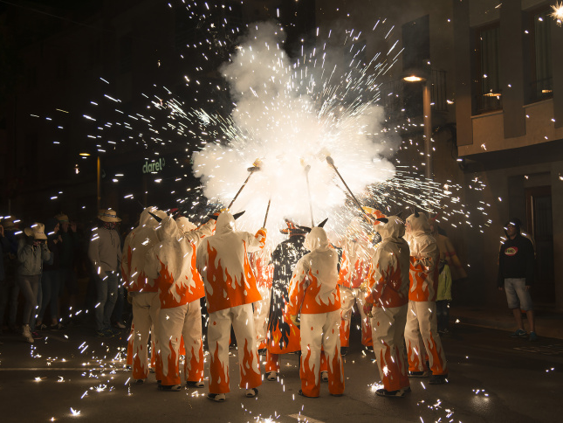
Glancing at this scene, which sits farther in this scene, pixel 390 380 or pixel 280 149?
pixel 280 149

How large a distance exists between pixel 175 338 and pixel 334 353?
5.82 feet

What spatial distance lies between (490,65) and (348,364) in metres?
9.24

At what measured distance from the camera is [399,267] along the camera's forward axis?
657cm

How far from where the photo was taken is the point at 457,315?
40.1ft

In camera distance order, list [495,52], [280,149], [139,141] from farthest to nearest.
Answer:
[139,141] > [495,52] > [280,149]

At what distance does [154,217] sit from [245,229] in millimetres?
2424

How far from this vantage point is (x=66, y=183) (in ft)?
92.0

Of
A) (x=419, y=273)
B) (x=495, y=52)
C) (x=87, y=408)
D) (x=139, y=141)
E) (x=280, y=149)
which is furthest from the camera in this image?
(x=139, y=141)

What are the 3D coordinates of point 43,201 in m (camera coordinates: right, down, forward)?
(-11.93, -0.50, 30.56)

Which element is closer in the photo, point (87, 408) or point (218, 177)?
point (87, 408)

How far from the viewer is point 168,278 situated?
6812 millimetres

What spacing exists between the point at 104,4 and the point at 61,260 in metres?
16.9

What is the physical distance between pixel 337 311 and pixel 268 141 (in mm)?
3527

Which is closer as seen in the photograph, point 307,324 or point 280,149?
point 307,324

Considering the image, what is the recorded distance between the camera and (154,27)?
2255 centimetres

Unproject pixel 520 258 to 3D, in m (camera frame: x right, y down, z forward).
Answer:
(3.74, 0.73, 9.67)

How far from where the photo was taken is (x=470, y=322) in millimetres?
11623

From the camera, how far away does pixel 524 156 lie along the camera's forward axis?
44.1ft

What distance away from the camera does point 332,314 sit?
660 centimetres

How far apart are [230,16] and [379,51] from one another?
16.8 feet

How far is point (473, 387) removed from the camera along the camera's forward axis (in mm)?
6617

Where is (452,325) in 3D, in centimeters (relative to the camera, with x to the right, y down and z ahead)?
(311, 207, 1122)
